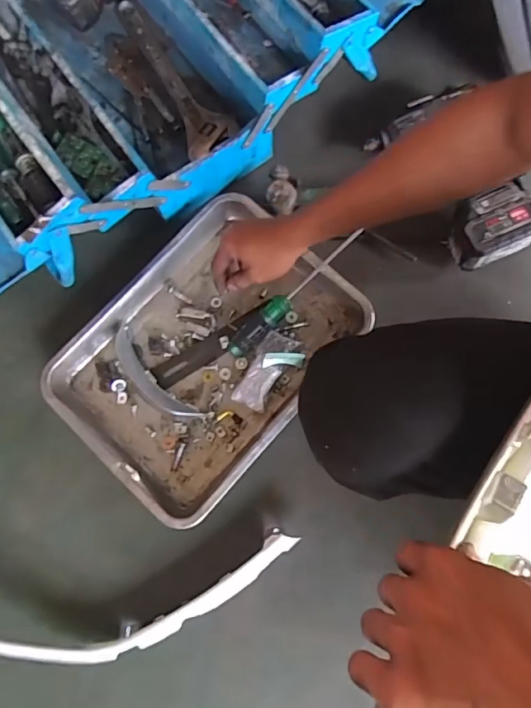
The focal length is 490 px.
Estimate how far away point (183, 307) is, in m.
0.665
